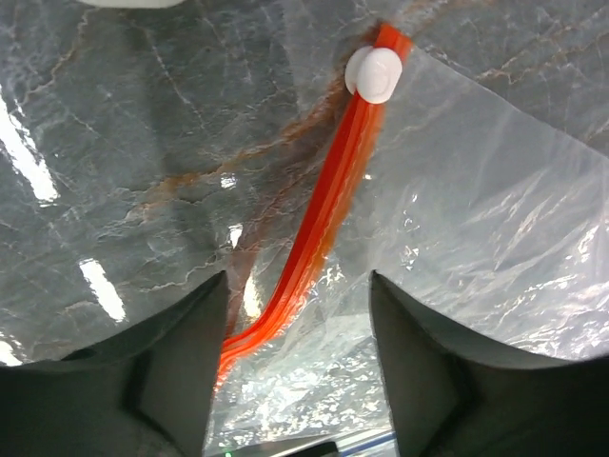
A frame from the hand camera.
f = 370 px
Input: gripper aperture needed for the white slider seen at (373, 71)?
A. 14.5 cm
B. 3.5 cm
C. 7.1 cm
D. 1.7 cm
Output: D. 1.7 cm
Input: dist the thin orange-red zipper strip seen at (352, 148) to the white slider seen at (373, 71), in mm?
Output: 24 mm.
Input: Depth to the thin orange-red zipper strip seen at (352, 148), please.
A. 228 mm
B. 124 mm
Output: B. 124 mm
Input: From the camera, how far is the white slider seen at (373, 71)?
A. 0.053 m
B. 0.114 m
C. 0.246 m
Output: B. 0.114 m
